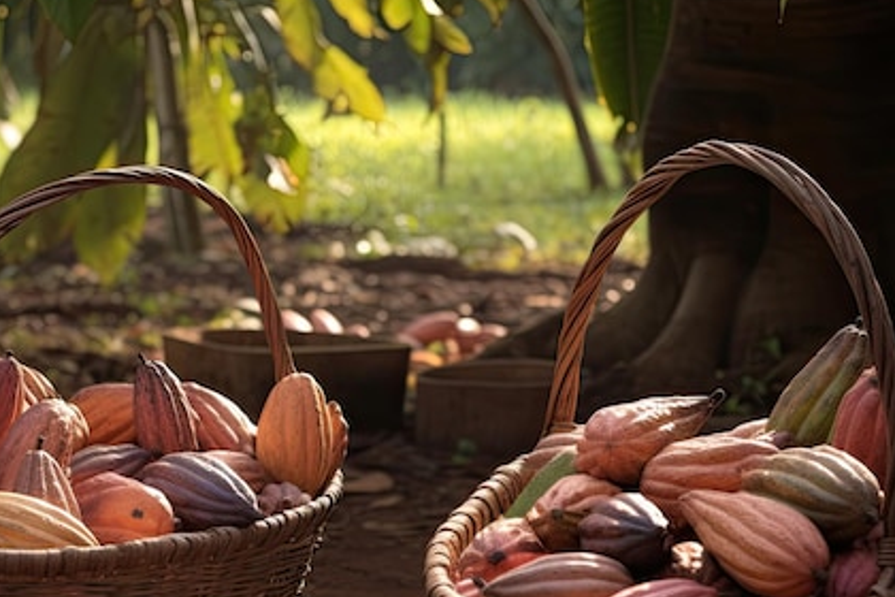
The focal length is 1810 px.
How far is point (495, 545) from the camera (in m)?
2.203
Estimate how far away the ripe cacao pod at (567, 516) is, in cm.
222.1
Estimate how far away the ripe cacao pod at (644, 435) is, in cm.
228.3
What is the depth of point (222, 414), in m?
2.693
